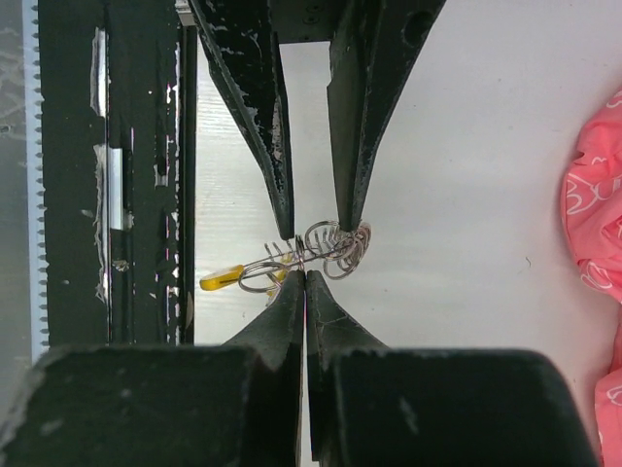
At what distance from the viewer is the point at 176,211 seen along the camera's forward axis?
33.0 centimetres

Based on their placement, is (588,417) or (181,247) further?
(588,417)

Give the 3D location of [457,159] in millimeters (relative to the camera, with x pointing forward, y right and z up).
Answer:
(340, 132, 68)

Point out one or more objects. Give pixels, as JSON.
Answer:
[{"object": "keyring", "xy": [321, 248]}]

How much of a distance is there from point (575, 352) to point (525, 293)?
79 mm

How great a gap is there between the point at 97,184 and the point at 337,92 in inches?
10.41

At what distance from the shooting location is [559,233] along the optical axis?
0.35 metres

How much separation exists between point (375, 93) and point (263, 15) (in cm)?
3.9

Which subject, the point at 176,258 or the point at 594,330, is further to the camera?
the point at 594,330

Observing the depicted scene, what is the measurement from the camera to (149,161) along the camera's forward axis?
0.33 meters

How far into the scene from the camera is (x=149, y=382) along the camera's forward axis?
0.03 m

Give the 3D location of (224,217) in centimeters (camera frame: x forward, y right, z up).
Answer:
(33.4, -7.6, 1.5)

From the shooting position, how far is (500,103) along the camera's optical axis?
1.109 feet

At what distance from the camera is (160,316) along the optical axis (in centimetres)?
33.4

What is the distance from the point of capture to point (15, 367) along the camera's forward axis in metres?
0.33

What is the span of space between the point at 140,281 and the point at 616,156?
427mm

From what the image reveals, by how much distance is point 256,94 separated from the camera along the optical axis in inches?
4.18

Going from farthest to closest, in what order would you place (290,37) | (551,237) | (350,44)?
(551,237) > (290,37) > (350,44)
